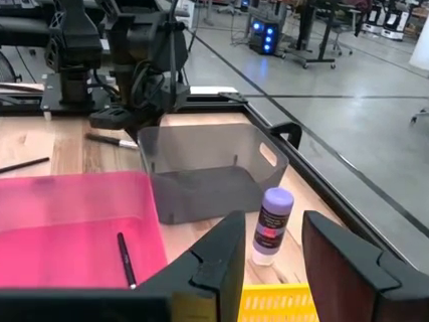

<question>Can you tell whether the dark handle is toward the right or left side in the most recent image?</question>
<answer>left</answer>
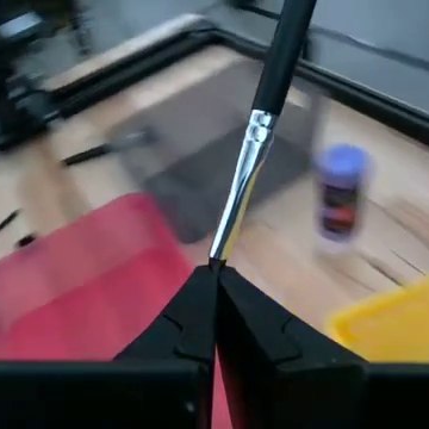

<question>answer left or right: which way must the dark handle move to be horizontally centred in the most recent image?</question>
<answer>left</answer>
